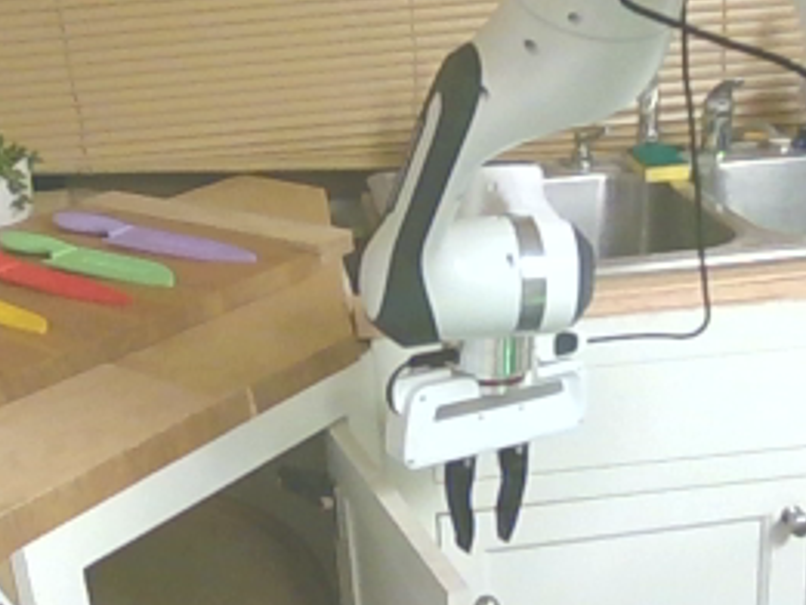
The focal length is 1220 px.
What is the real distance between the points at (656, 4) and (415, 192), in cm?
21.4
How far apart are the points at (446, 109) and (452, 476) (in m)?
0.388
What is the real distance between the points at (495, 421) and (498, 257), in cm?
20.9
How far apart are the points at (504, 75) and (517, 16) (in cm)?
3.7
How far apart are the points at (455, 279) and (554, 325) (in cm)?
9.5
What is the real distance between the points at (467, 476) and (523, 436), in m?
0.063
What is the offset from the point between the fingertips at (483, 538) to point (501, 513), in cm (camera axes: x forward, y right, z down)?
0.4, 1.7, -2.2
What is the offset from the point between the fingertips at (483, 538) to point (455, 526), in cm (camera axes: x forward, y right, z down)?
-1.7, -2.7, -1.4
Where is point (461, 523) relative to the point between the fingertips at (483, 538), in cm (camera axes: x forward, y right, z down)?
-3.0, -2.2, -1.9
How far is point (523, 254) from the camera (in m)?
0.918
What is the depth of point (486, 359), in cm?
103.0
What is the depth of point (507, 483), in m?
1.112
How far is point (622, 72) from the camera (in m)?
0.762
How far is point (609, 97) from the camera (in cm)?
77.9
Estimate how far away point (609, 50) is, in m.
0.747
